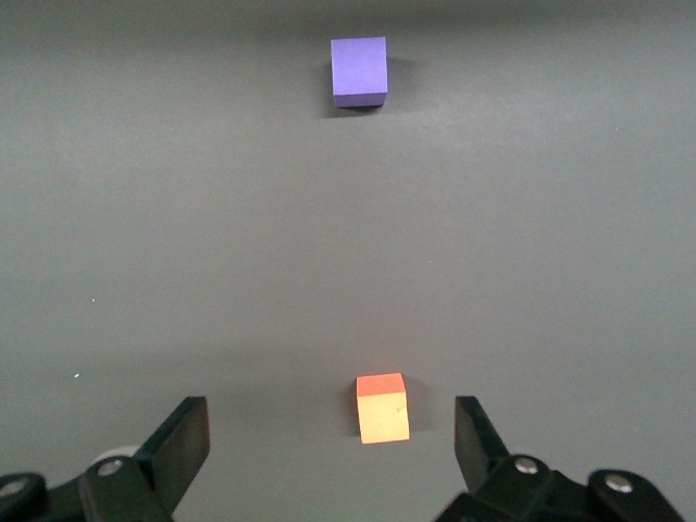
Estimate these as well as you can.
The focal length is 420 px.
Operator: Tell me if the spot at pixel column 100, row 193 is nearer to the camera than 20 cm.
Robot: no
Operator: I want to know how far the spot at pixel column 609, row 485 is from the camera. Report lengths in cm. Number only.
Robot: 9.6
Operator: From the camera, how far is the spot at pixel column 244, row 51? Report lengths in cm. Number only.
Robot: 52.2
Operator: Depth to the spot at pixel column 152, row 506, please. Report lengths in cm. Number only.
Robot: 8.9
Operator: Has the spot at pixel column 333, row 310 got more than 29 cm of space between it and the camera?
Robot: yes
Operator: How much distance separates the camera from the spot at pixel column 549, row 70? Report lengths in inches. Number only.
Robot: 20.6
